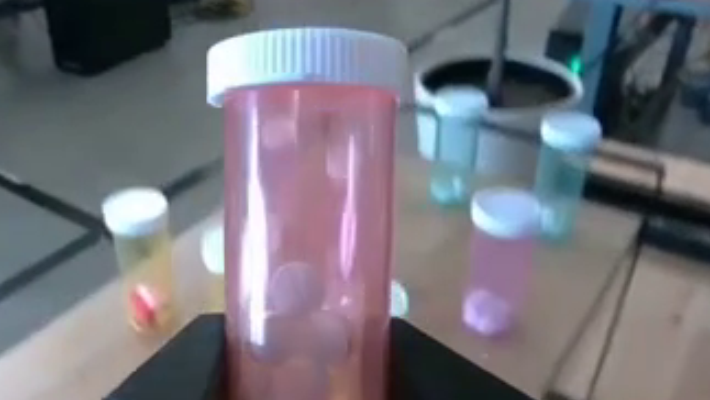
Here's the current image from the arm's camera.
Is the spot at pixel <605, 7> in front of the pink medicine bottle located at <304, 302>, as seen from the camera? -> No
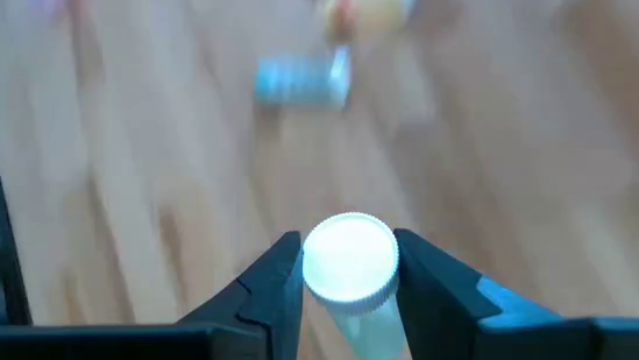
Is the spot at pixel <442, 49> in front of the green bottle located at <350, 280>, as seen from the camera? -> No
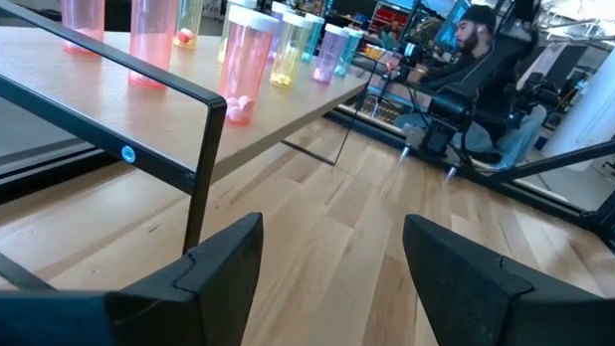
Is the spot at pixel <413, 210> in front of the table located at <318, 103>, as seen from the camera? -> No
